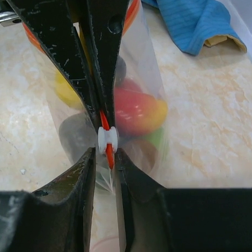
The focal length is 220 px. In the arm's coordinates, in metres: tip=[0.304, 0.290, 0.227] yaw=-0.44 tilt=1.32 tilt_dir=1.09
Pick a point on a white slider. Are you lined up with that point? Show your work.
White slider: at (107, 139)
Where the gripper would land if it went straight down: (105, 151)
Offset right in the image ≈ -0.002 m
Offset up in the image ≈ 0.001 m
Image right, in the arm's axes = (cos(yaw), sin(yaw)) = (cos(-0.44), sin(-0.44)) = (0.905, -0.426)
Image up, in the arm's axes = (-sin(yaw), cos(yaw)) = (0.426, 0.905)
Move = offset right × image right + offset up × image up = -0.002 × (0.905, -0.426) + 0.001 × (0.426, 0.905) = (-0.001, 0.002) m
Goal = tip + move = (0.304, 0.290) + (-0.001, 0.002) = (0.303, 0.292) m
Distance to move = √((-0.001)² + 0.002²) = 0.002 m
Lined up (within 0.02 m)? 0.002 < 0.02, so yes
